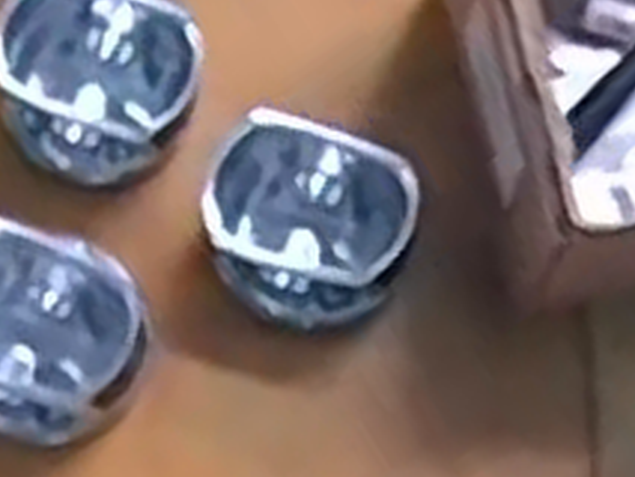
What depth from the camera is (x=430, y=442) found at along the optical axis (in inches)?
27.04

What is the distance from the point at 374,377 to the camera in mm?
693

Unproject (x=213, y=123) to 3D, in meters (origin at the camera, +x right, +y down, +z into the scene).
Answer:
(-0.040, -0.044, 0.727)

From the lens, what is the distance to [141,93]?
2.345 ft

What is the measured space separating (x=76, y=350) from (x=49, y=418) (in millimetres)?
30

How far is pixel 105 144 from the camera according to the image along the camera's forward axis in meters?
0.699

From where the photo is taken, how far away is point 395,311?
0.699m

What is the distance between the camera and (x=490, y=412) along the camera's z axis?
0.689 m

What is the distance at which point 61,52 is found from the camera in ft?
2.316

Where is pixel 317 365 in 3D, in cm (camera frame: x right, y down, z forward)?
(0.0, 4.7, 69.6)

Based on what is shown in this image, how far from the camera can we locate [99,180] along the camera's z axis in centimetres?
70.7

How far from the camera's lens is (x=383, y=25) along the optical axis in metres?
0.737

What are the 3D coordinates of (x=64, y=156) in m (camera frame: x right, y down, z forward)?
(-0.094, -0.030, 0.698)
